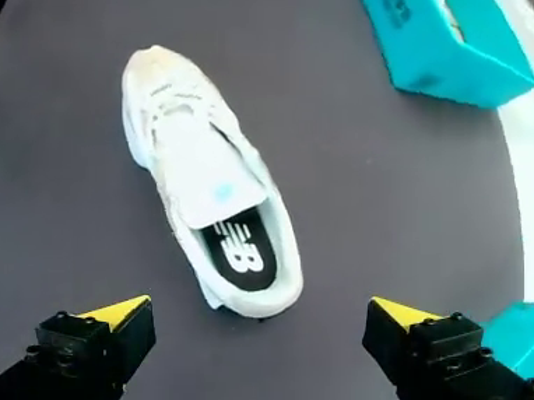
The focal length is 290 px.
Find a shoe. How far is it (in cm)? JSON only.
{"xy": [182, 130], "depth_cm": 23.3}
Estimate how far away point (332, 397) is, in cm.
29.8
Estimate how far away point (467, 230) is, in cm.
39.1
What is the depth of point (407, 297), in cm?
34.4
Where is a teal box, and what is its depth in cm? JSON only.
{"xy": [481, 69], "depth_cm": 31.6}
